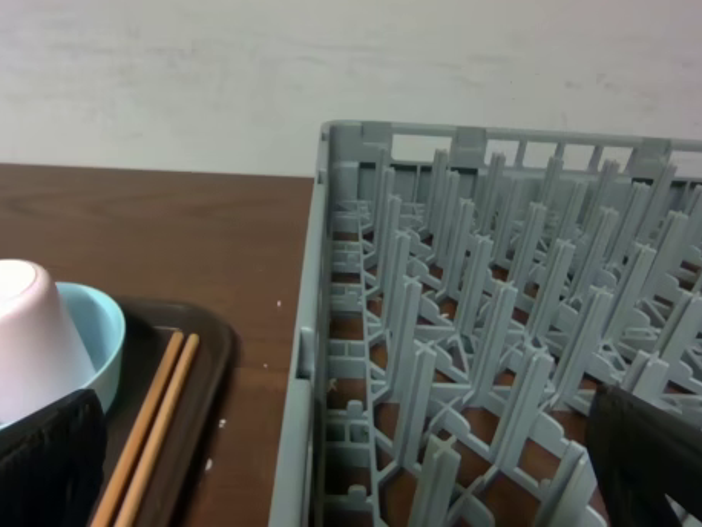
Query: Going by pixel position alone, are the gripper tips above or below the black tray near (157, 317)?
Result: below
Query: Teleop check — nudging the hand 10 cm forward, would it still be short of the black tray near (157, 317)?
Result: yes
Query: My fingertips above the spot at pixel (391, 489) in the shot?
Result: yes
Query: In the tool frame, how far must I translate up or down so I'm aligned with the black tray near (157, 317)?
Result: 12.8 cm down
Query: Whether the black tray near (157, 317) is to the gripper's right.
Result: no
